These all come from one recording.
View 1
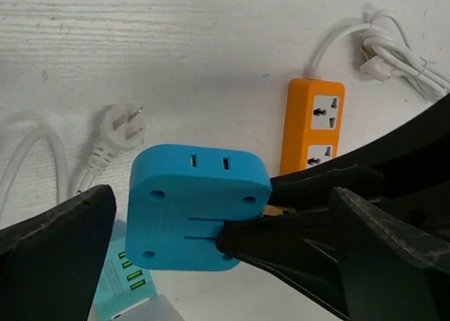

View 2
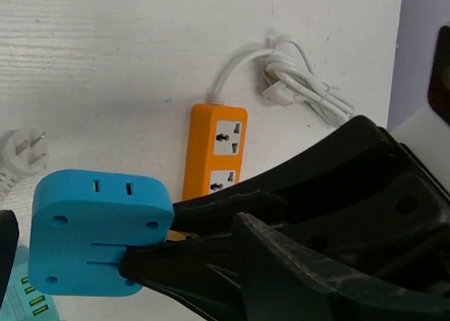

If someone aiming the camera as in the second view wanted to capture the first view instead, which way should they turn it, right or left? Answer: Left.
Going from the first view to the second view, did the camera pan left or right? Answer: Right.
